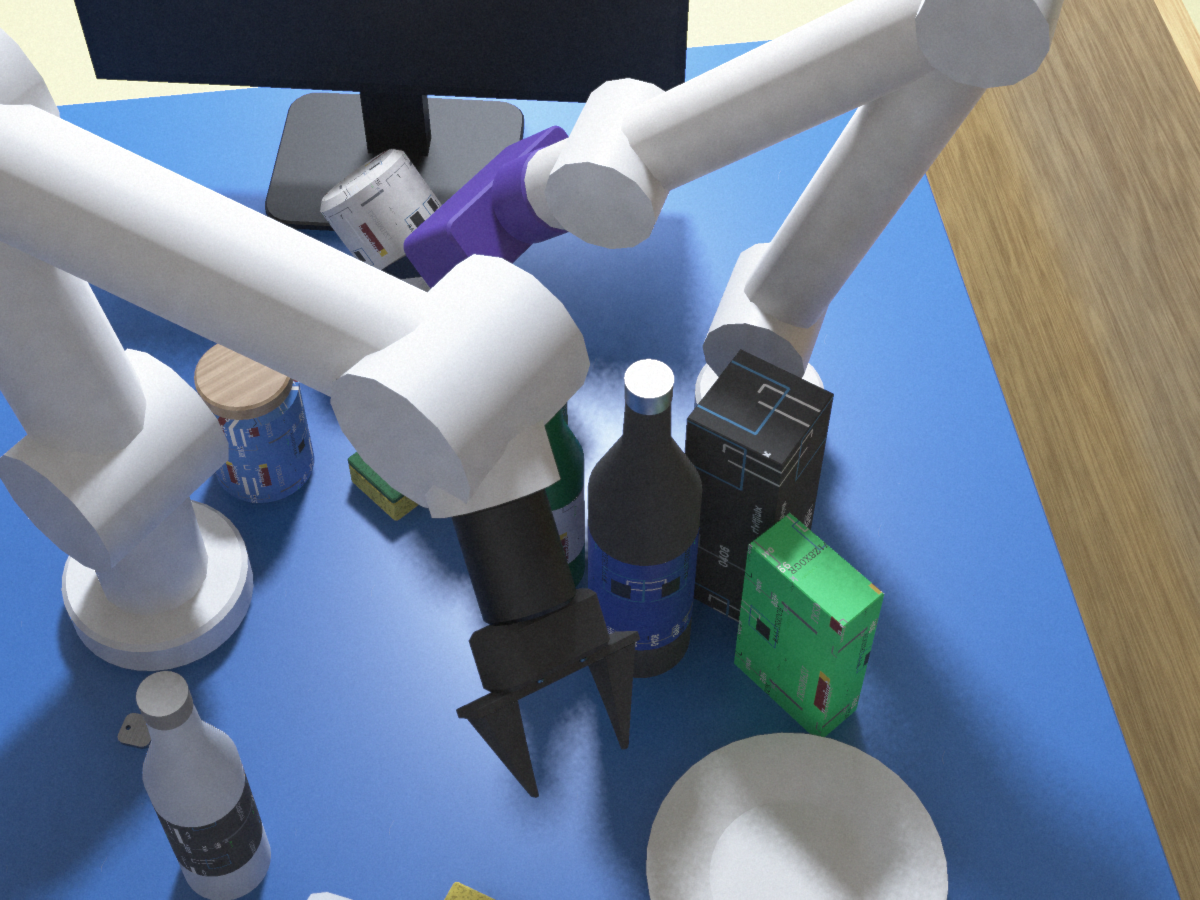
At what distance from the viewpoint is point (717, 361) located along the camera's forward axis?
1.36 meters

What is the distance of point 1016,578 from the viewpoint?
1.37m

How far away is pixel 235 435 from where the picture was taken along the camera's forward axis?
1.33 m

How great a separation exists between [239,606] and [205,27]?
510mm

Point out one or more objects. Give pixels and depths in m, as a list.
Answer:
- box (752, 466): 1.192 m

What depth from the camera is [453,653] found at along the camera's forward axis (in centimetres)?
133.0

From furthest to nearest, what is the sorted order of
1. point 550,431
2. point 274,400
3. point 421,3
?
1. point 421,3
2. point 274,400
3. point 550,431

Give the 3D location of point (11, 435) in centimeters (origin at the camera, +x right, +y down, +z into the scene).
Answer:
(-47.4, -1.2, 145.0)

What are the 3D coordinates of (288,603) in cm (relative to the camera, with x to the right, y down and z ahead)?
(-23.5, 11.6, 135.6)

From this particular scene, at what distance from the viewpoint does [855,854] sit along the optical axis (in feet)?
4.04

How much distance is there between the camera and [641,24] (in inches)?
58.22

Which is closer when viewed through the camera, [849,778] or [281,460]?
[849,778]

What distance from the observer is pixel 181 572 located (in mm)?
1289

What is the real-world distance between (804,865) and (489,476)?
394mm

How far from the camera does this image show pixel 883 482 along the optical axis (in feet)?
4.67

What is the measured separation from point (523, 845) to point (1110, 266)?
0.65m

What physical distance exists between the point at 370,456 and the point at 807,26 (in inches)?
15.09

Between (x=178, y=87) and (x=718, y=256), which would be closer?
(x=718, y=256)
